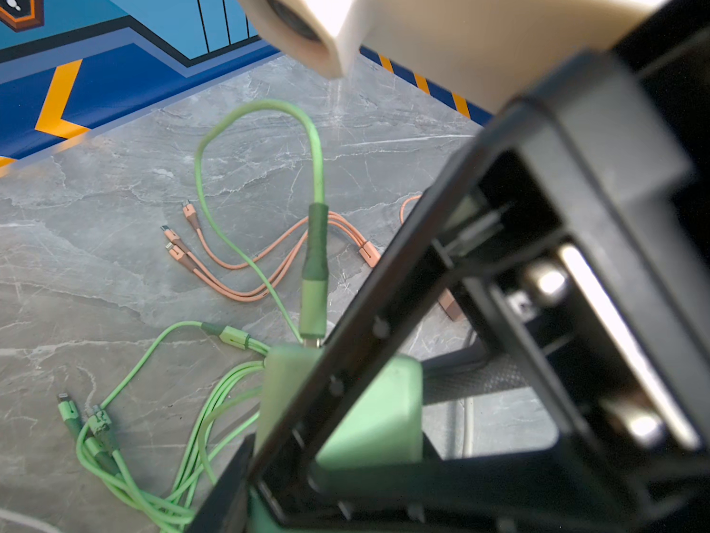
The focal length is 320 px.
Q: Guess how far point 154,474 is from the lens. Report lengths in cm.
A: about 20.7 cm
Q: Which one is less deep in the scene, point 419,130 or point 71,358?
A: point 71,358
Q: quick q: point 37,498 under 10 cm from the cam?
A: no
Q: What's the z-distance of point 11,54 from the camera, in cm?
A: about 29.6 cm
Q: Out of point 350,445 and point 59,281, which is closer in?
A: point 350,445
